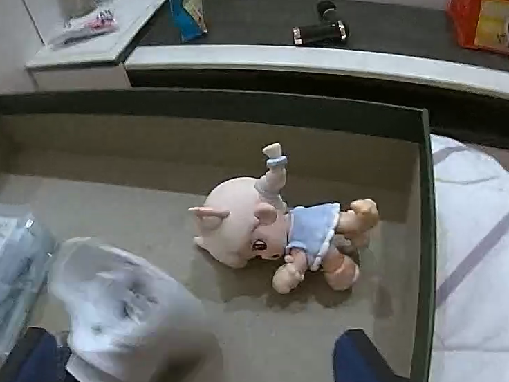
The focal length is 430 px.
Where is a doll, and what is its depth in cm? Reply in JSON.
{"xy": [245, 220], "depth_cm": 17.6}
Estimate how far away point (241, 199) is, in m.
0.177
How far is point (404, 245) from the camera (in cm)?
18.9
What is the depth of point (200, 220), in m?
0.182
